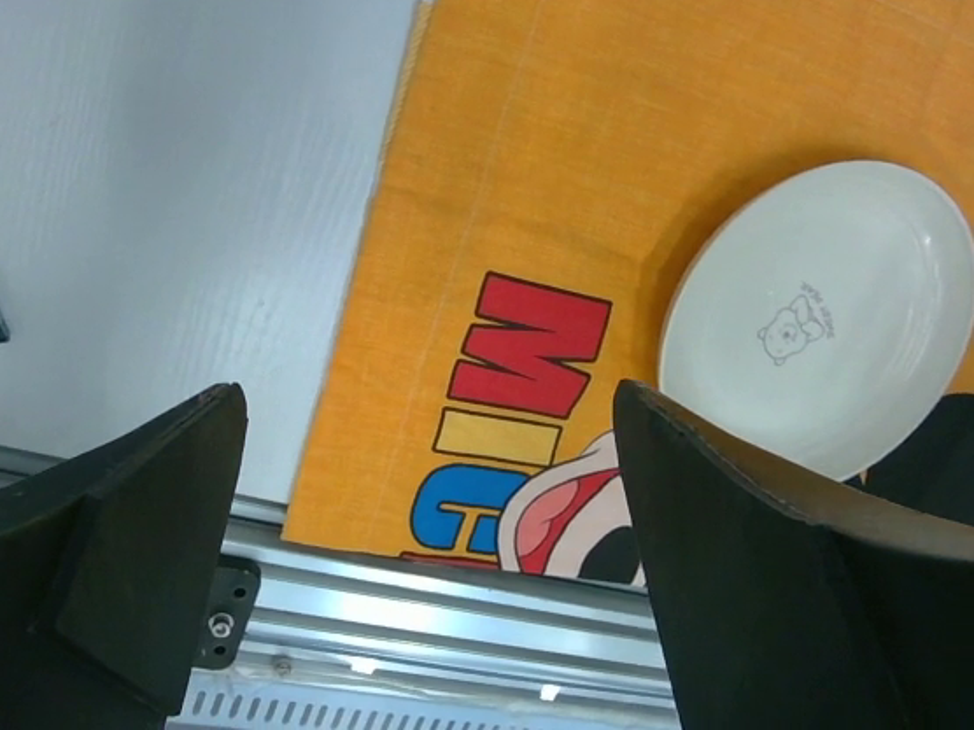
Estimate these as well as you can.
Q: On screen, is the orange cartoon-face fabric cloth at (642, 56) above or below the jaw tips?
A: above
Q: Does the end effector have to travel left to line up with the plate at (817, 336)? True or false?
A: false
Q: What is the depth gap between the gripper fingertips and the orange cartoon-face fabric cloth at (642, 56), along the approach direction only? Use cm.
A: about 23cm
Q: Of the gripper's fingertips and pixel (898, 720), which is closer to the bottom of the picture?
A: pixel (898, 720)
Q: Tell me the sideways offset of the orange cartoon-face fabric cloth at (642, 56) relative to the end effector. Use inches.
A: right 4in
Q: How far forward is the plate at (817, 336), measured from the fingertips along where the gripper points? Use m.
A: about 0.17m
